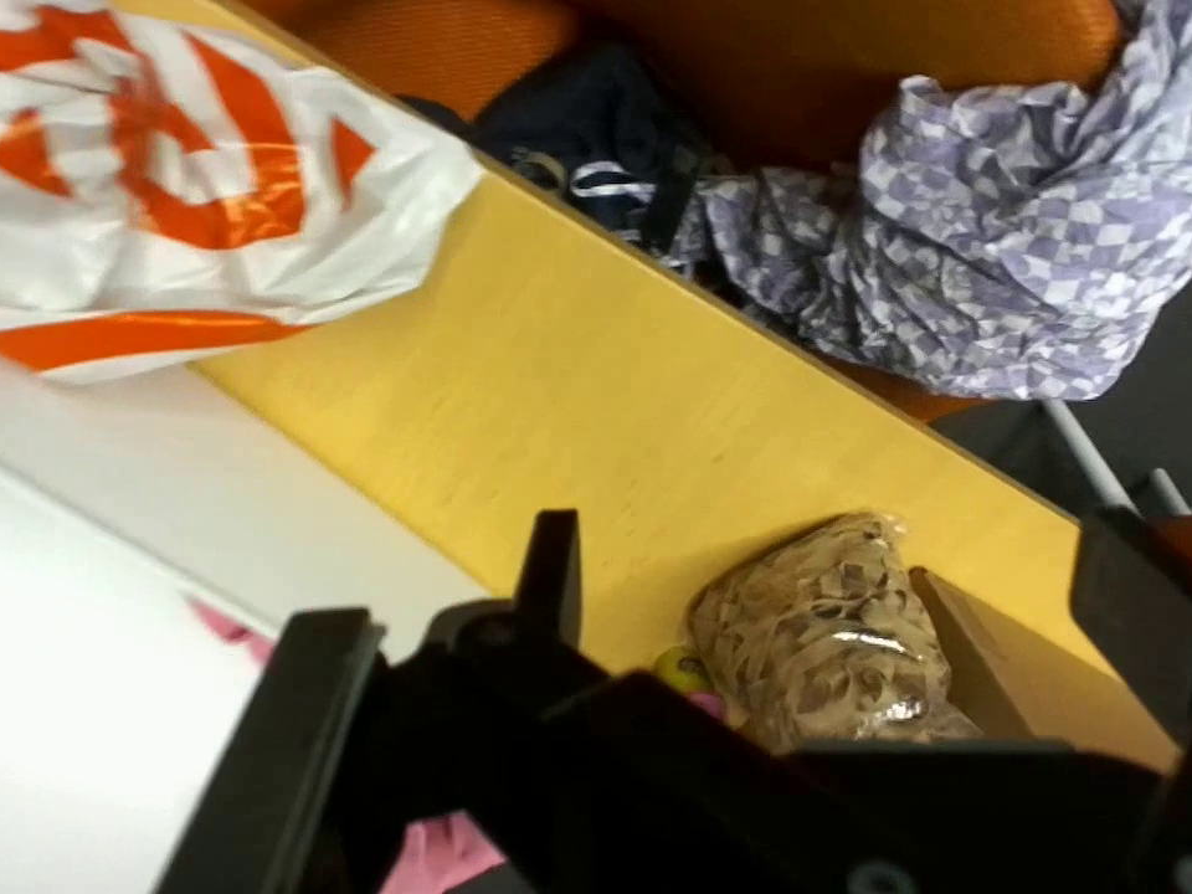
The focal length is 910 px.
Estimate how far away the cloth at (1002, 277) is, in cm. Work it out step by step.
Real span ≈ 21.2 cm
Edge pixels: (929, 78), (1046, 396)
Span in the image = √((1046 - 929)² + (396 - 78)²) = 339 px
Distance from the camera = focal length · real span / span in the image = 910 · 21.2 / 339 = 56.9 cm
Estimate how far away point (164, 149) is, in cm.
38.9
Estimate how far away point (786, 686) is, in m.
0.572
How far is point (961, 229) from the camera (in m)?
0.532
